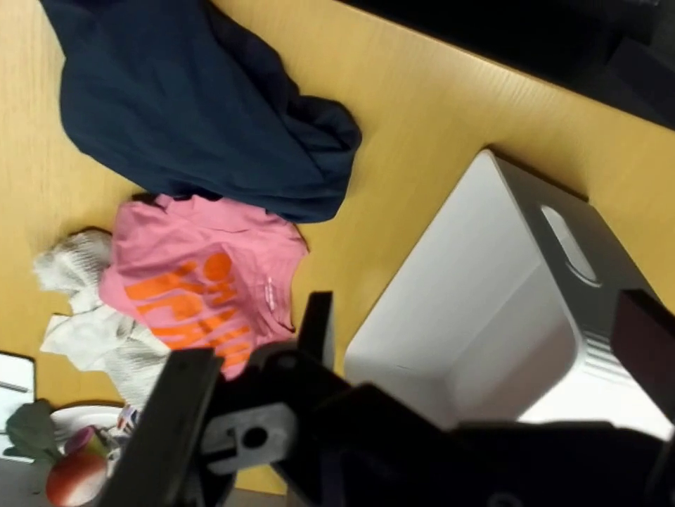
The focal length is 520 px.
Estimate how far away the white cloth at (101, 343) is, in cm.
66.7
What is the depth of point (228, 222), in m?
0.578
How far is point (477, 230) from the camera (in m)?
0.588
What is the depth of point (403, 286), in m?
0.659
